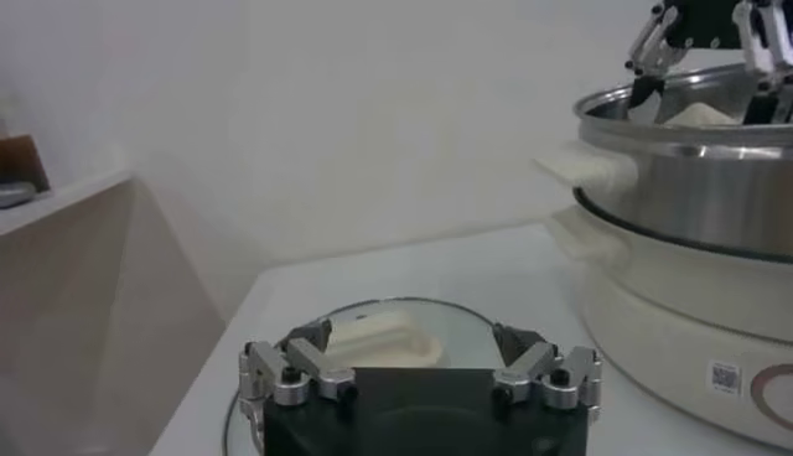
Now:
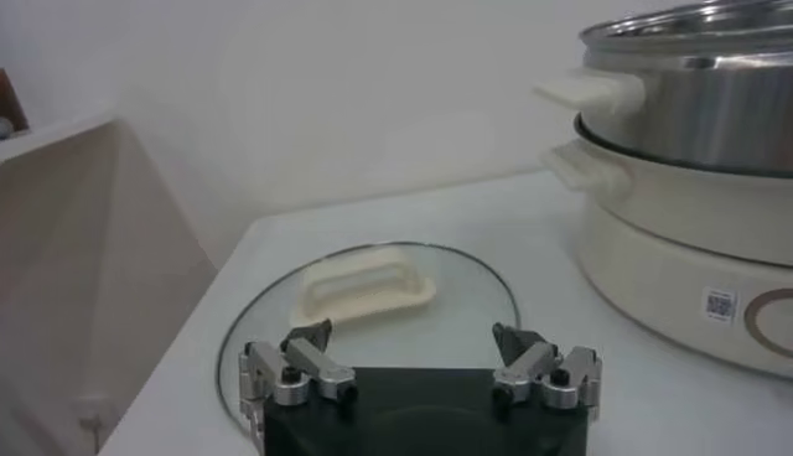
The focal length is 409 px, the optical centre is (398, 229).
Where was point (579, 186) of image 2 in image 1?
[579, 256]
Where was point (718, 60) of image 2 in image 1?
[703, 149]
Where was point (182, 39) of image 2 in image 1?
[197, 102]
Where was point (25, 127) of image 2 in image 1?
[46, 187]
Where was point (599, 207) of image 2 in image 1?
[600, 272]
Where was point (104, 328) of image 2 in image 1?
[110, 379]
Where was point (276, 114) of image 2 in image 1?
[285, 170]
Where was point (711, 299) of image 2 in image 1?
[716, 371]
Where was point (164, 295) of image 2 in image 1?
[171, 345]
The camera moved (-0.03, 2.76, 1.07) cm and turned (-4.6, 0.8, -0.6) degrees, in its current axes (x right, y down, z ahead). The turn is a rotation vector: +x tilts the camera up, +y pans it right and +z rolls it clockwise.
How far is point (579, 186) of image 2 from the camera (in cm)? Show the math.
In image 1: (579, 256)
Lens distortion: small
Corrected for the turn = (579, 256) rotated by (4.6, -0.8, 0.6) degrees = (572, 225)
Parallax in y = 225 - 186 = 39 px
Pixels from centre = 225 - 229 = -4 px
Depth = (focal length * move down - pixels from centre * move ahead) / parallax = (409 * 2.76 - (-4) * 1.07) / 39 = (1128.84 - (-4.28)) / 39 = 1133.12 / 39 = 29.1 cm
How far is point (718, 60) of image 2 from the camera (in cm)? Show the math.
In image 1: (703, 149)
Lens distortion: small
Corrected for the turn = (703, 149) rotated by (4.6, -0.8, 0.6) degrees = (701, 119)
Parallax in y = 119 - 60 = 59 px
Pixels from centre = 119 - 229 = -110 px
Depth = (focal length * move down - pixels from centre * move ahead) / parallax = (409 * 2.76 - (-110) * 1.07) / 59 = (1128.84 - (-117.7)) / 59 = 1246.54 / 59 = 21.1 cm
